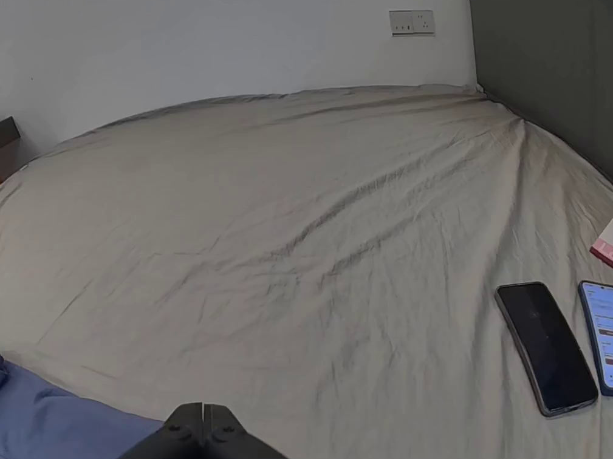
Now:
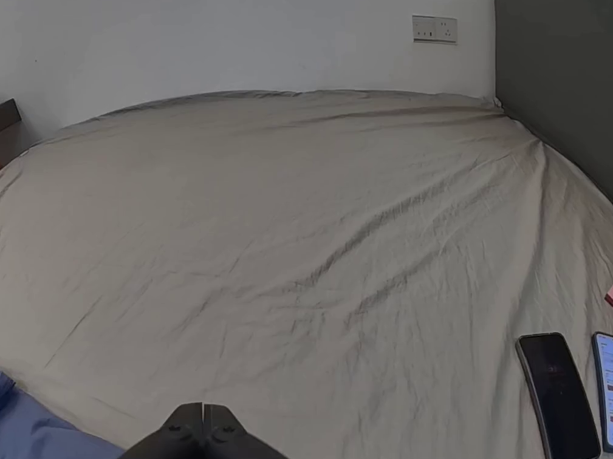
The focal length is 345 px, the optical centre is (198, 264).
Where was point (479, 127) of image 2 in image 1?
[459, 110]
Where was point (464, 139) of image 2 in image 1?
[443, 121]
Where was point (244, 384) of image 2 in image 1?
[220, 343]
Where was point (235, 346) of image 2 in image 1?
[213, 311]
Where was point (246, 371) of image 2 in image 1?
[223, 332]
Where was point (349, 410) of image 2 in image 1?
[322, 360]
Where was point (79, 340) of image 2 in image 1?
[70, 318]
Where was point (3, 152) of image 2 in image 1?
[3, 168]
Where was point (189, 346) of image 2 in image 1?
[170, 314]
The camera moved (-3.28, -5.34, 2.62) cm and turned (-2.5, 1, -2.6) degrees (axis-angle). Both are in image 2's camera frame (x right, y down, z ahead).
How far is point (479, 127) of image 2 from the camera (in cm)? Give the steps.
In image 1: (459, 110)
Lens distortion: too large to triangulate
Depth ~ 70.7 cm
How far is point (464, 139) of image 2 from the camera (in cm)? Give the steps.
In image 1: (443, 121)
Lens distortion: too large to triangulate
Depth ~ 66.0 cm
